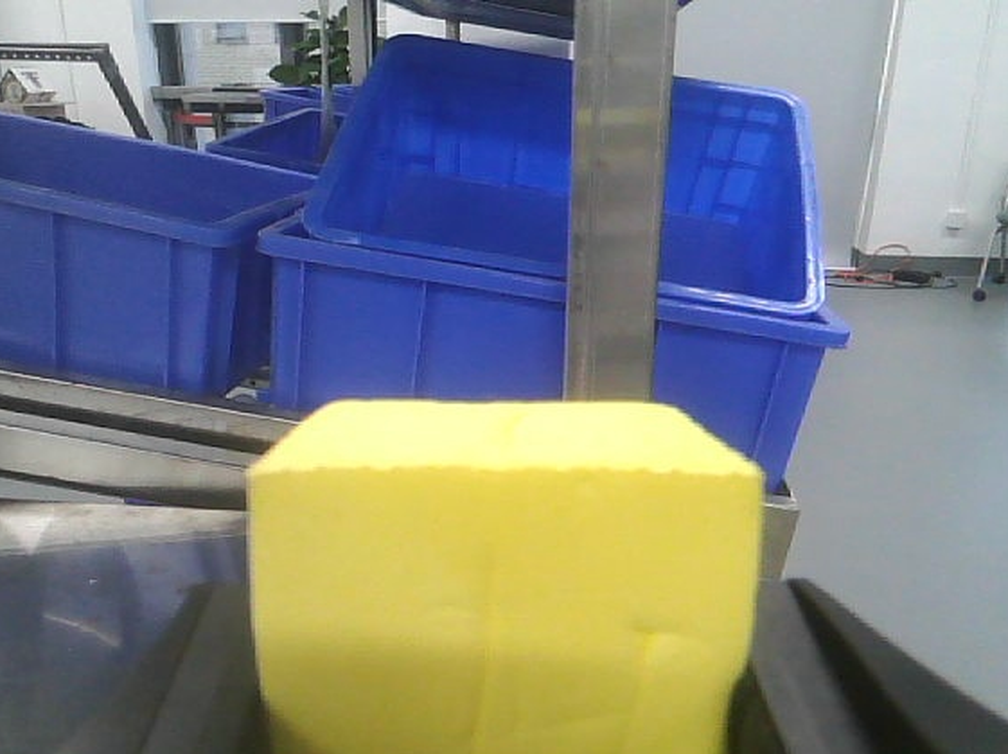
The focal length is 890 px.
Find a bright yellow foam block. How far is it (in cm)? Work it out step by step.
Location: (500, 541)
Edge pixels: (254, 631), (751, 631)
Size in the image = 751 - 254 = 497 px
Actual size ≈ 5.1 cm
Distance = focal length × actual size / size in the image = 890 × 5.1 / 497 = 9.1 cm
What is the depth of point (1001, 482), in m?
2.63
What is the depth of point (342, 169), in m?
0.76
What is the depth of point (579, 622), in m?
0.09
